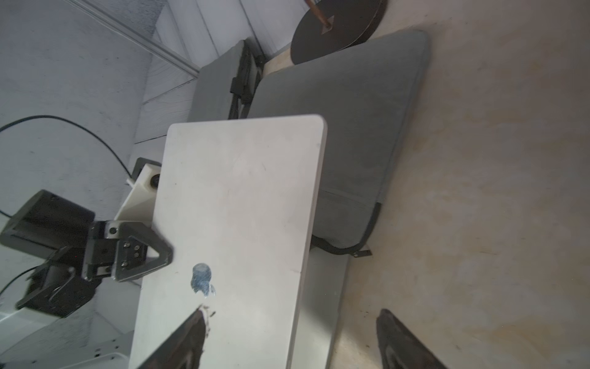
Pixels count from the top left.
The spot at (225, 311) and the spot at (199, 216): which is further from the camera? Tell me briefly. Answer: The spot at (199, 216), I'd say.
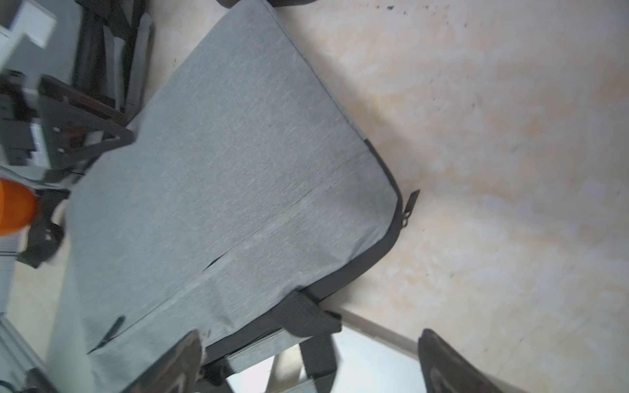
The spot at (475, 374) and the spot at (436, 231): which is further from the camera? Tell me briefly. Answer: The spot at (436, 231), I'd say.
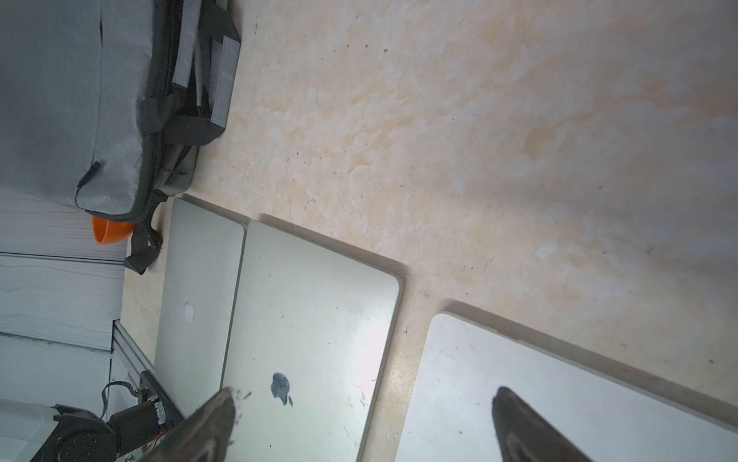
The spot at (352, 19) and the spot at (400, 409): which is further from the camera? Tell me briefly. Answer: The spot at (352, 19), I'd say.
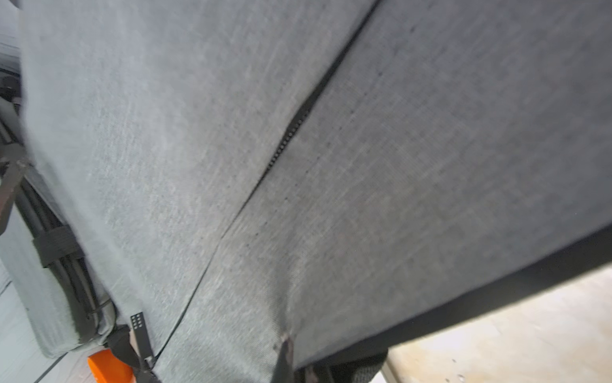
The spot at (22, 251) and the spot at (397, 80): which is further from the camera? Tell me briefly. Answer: The spot at (22, 251), I'd say.
